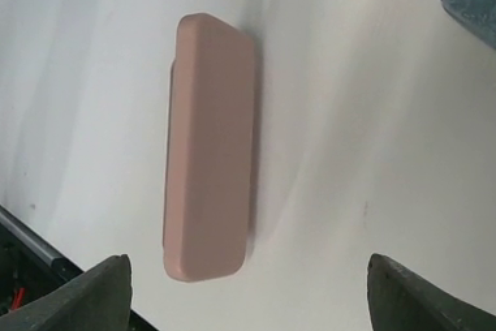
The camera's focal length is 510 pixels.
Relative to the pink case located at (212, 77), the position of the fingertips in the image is lower.
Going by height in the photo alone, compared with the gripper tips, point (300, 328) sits lower.
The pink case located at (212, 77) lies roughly 18.7 centimeters from the fingertips.
